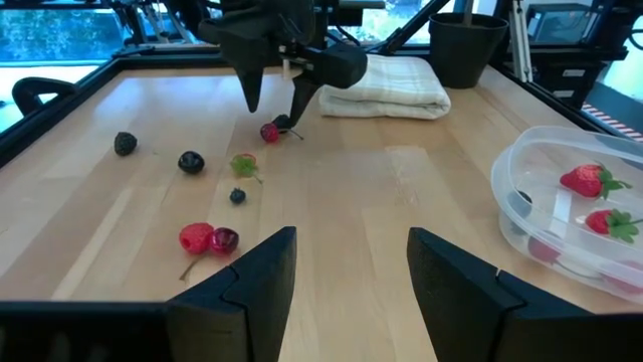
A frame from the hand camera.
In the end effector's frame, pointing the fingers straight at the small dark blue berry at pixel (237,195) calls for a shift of 9.2 cm left and 5.8 cm down.
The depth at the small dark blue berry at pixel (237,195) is 30.3 cm.
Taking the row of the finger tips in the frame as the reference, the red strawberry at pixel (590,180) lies above it.
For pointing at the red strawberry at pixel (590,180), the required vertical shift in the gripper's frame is down.
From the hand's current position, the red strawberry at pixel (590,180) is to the right.
